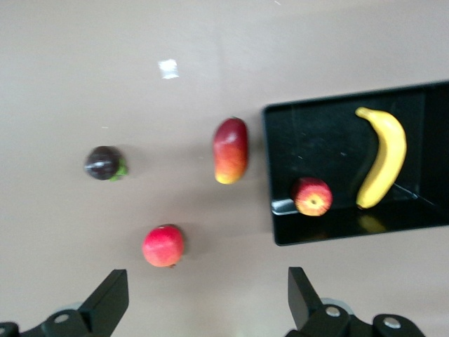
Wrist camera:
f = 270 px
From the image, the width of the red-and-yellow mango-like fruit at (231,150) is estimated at 6.2 centimeters.
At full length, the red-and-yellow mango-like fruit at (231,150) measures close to 11.6 centimeters.
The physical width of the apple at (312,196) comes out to 7.1 centimeters.
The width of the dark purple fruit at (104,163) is 7.1 centimeters.
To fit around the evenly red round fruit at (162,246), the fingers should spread 8.3 centimeters.
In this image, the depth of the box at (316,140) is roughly 51.8 centimeters.
